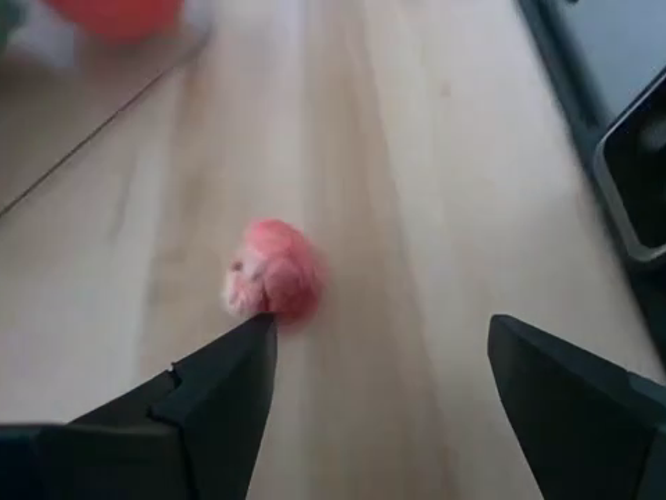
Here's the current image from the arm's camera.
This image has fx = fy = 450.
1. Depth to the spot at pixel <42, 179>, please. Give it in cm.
about 14.2 cm
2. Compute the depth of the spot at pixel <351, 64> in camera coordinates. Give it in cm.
about 17.8 cm
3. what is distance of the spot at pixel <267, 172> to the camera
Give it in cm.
about 14.9 cm
